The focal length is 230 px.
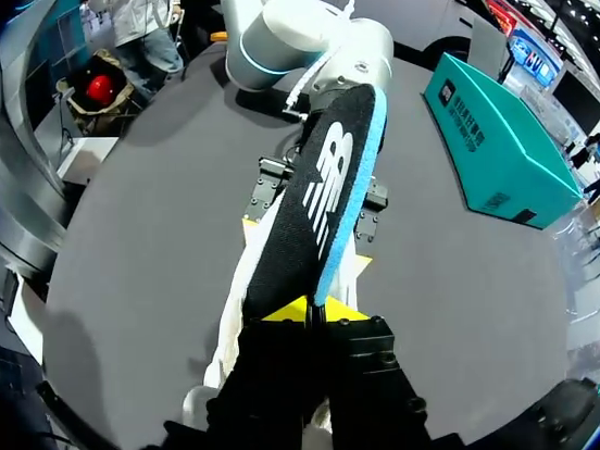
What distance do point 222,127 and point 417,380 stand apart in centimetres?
43.2

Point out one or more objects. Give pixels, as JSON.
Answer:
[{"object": "insole", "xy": [327, 191]}]

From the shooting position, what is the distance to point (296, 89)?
237mm

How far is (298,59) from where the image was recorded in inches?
9.60

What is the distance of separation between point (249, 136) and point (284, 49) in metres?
0.139

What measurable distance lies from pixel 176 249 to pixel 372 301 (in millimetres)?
220

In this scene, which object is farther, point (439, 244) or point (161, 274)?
point (439, 244)

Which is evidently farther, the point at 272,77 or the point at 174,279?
the point at 272,77

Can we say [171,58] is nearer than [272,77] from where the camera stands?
No

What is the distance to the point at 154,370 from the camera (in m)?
0.167

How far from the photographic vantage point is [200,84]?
389 millimetres

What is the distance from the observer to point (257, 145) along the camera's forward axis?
1.030 ft

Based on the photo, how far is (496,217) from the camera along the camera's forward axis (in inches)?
11.94

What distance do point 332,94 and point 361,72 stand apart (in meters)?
0.046

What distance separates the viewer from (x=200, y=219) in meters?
0.252

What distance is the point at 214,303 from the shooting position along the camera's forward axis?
0.692 ft

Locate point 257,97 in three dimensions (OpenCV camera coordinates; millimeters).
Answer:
(-82, -233, 373)

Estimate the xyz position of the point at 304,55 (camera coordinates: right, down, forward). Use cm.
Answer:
(0.2, -21.5, 23.7)
